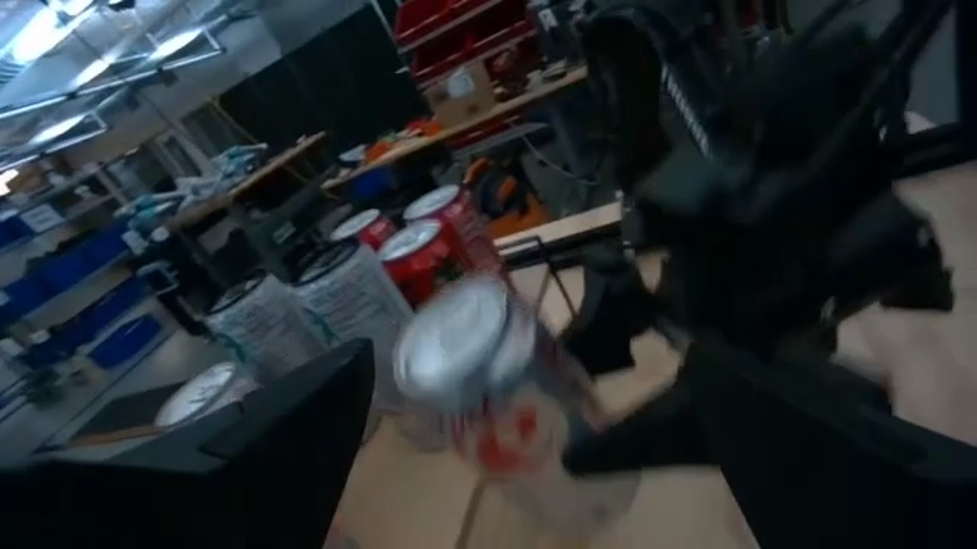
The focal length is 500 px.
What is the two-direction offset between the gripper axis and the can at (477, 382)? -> Move the gripper 16mm to the left and 41mm down.
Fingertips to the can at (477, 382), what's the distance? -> 74mm away.
